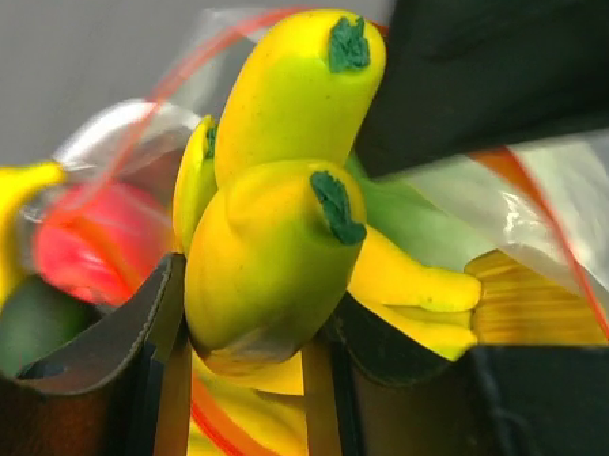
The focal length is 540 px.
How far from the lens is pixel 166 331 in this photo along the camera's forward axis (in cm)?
9.4

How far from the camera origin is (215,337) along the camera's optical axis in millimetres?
104

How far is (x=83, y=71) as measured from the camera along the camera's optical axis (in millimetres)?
452

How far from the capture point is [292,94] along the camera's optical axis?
9.8 cm

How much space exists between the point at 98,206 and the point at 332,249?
234 mm

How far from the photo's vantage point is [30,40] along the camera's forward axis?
468 millimetres

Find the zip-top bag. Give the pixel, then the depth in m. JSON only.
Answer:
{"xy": [598, 227], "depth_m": 0.244}

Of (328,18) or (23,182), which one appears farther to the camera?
(23,182)

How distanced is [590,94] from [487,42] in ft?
0.068

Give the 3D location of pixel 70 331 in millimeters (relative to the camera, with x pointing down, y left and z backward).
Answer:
(67, 150, -333)

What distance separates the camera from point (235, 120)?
108 millimetres

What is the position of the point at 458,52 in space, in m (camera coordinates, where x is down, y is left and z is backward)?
(-0.035, -0.031, -0.107)

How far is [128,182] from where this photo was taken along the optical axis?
317 millimetres

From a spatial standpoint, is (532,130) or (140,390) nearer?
(140,390)

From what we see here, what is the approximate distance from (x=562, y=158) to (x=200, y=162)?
0.199 metres

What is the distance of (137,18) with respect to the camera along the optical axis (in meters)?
0.435

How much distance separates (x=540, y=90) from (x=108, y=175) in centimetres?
26.9
